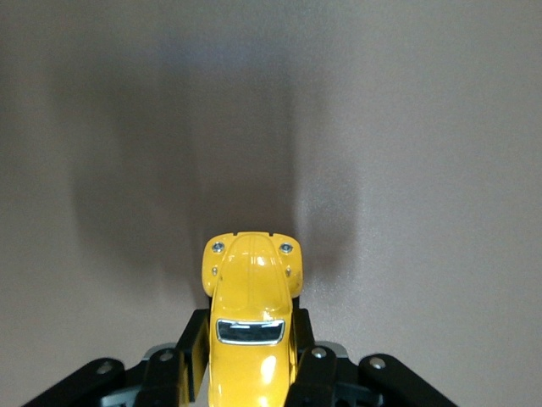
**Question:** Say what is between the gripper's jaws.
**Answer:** A yellow toy car

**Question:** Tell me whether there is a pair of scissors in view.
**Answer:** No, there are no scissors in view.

**Question:** Which is at a greater distance from the camera, the spot at pixel (459,297) or the spot at pixel (289,339)?
**Answer:** spot at pixel (459,297)

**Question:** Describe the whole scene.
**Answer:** A shiny yellow toy car sits between the black jaws of a gripper at the bottom of the photo. Behind it is a plain grey surface with soft, dark shadows and nothing else on it.

